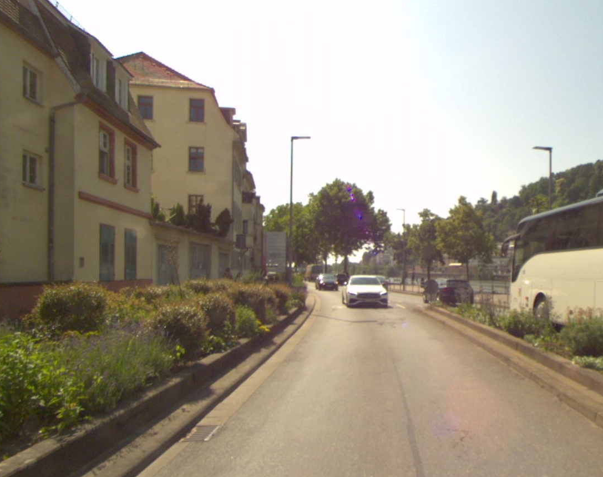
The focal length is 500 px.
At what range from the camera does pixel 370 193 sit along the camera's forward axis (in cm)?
7399

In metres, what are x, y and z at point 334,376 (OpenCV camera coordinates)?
(0.60, 2.25, 8.12)

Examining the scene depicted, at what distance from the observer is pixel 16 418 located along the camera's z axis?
166 inches

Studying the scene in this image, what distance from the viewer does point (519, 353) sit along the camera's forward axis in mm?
7933

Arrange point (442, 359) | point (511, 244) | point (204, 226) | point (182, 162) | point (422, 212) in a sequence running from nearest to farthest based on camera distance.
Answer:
point (442, 359), point (511, 244), point (204, 226), point (182, 162), point (422, 212)

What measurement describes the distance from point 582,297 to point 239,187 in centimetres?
3550

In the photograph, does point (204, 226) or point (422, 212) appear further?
point (422, 212)

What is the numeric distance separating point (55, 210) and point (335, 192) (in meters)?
56.3

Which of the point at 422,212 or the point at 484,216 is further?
the point at 422,212

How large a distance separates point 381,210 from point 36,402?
71188 mm

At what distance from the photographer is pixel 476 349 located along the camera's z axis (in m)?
9.57

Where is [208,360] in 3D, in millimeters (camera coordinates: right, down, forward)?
(-1299, 1849, 7809)

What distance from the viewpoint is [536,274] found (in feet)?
44.4

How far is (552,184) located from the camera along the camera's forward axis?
66.8 feet

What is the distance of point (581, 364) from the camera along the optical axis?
6837mm

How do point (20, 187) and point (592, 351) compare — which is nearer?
point (592, 351)

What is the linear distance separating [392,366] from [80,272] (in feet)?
41.1

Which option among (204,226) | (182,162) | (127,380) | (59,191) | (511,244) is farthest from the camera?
(182,162)

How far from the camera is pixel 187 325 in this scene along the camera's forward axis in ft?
22.4

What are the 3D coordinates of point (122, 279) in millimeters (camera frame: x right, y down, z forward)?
(-6600, 1650, 20988)

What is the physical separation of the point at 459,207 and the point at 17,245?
32.6 meters

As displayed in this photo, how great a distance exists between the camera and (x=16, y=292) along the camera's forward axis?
47.5 feet

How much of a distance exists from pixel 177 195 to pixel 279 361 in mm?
30307
